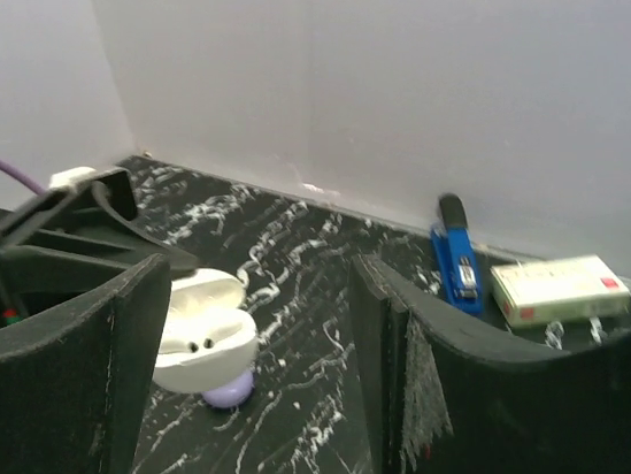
Relative to the hand, does the case at pixel (202, 339) fall on the left or right?
Answer:
left
